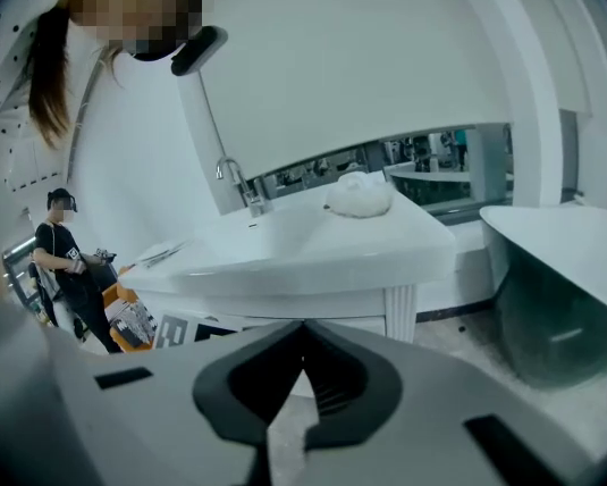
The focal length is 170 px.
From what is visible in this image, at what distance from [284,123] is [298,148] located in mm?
146

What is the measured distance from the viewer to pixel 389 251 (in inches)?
6.34

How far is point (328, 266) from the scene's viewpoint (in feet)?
0.61

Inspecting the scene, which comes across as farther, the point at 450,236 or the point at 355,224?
the point at 355,224

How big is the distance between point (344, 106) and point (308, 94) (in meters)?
0.18

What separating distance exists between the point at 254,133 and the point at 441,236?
0.93 metres

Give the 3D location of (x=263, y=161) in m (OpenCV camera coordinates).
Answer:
(-0.212, -0.428, 0.832)

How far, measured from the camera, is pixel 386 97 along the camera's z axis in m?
0.55

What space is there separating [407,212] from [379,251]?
148 millimetres

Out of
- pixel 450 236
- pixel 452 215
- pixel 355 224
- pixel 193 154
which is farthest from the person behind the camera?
pixel 452 215

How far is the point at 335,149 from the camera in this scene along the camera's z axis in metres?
0.72

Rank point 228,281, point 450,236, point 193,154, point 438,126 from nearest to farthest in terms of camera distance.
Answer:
point 450,236, point 228,281, point 438,126, point 193,154

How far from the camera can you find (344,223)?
1.170ft

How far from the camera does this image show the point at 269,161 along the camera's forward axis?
2.711 feet

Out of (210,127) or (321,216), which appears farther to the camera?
(210,127)

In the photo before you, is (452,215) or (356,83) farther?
(452,215)

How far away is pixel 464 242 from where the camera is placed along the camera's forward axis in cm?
64.6

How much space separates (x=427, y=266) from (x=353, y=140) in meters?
0.73

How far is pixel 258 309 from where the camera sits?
0.32 metres

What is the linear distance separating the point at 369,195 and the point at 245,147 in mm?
785

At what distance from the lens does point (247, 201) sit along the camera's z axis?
67.3cm

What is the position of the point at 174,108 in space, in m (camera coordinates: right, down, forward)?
(-0.684, -0.690, 0.611)

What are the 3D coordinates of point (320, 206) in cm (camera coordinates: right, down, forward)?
(5.7, -12.3, 55.8)
